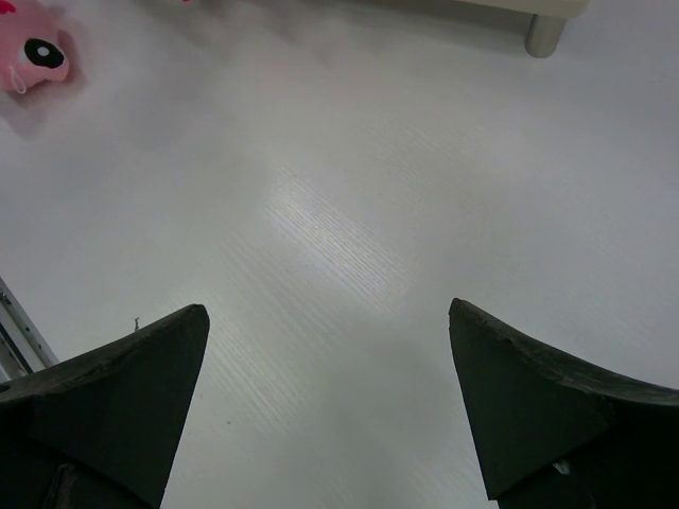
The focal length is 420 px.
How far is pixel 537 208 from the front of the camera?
305 millimetres

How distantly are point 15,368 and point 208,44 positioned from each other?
344 millimetres

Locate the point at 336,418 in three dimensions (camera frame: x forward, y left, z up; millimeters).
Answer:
(296, 3, -114)

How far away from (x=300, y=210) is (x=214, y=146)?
0.106 meters

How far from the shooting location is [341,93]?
363 mm

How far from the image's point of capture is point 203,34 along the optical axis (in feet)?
1.355

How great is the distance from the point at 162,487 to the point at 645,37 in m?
0.421

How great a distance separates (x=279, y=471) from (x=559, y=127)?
327 millimetres

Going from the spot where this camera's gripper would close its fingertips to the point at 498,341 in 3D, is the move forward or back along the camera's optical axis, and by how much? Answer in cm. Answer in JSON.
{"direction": "back", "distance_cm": 4.7}

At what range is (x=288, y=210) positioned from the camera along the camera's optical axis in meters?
0.345

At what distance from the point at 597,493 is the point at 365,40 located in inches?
15.09

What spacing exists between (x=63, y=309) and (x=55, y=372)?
1.099ft

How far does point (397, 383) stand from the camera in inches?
11.55

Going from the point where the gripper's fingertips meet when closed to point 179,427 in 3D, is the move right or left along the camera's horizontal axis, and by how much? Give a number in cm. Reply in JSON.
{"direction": "left", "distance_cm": 4.3}

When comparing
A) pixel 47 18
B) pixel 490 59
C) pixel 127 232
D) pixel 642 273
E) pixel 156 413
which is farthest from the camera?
pixel 47 18

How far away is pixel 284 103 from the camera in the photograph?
0.372m

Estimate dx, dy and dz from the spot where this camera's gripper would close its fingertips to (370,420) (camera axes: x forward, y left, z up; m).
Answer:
(0.142, -0.025, -0.094)

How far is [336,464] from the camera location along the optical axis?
28.8 cm

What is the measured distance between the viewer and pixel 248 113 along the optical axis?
37.7 centimetres

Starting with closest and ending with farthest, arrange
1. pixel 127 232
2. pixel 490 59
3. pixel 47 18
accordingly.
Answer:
pixel 490 59
pixel 127 232
pixel 47 18

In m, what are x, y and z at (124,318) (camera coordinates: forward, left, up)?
(0.350, 0.182, -0.051)

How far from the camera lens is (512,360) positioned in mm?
93

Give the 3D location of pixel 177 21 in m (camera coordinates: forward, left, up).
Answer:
(0.425, 0.168, 0.242)

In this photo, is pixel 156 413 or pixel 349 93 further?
pixel 349 93

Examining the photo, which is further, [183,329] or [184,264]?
[184,264]

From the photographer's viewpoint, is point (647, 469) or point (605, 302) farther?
point (605, 302)

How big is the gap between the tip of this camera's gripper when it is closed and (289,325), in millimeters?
177
